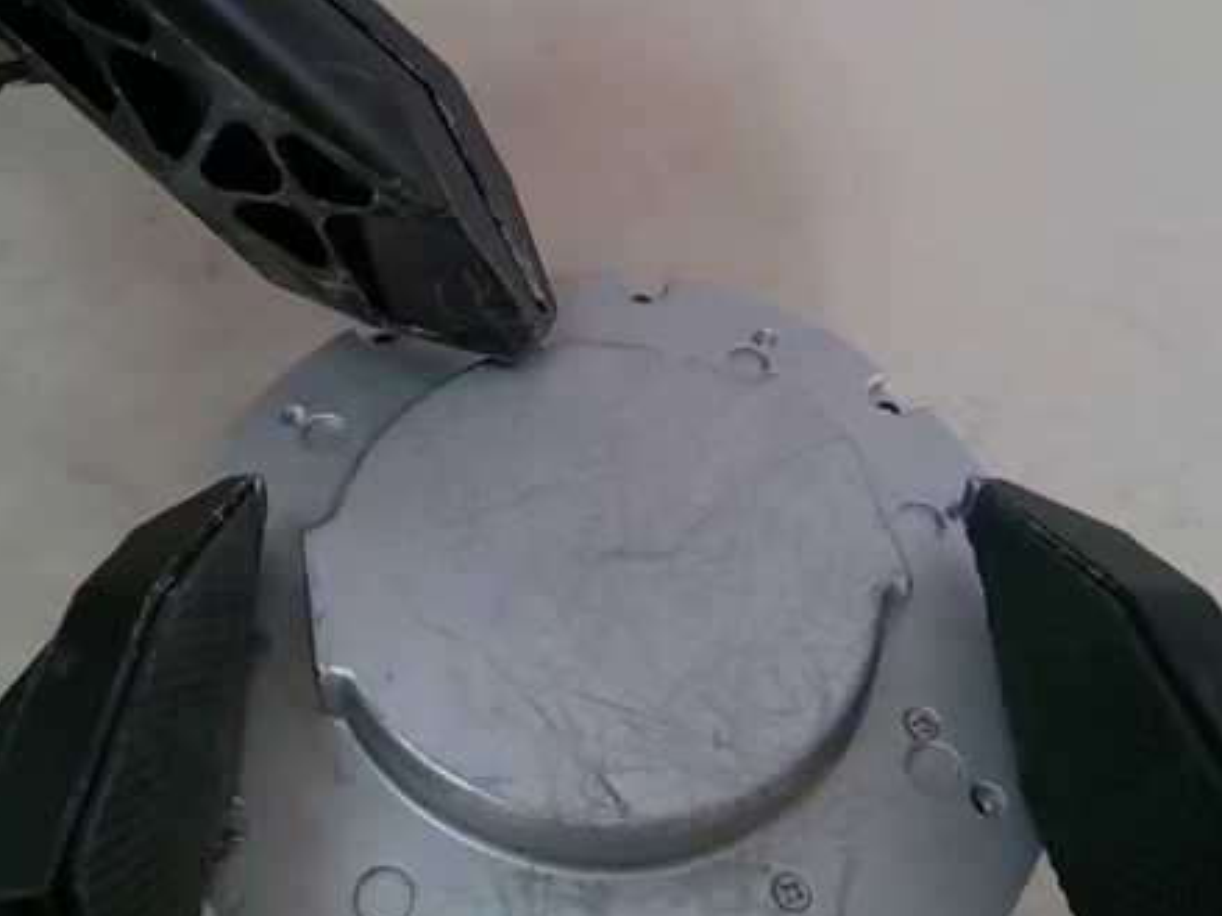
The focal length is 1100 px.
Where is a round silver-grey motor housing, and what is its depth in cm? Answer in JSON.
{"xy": [627, 728], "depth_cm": 8.9}
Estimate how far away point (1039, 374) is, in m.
0.158
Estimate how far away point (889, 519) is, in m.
0.106
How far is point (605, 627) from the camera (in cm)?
9.6
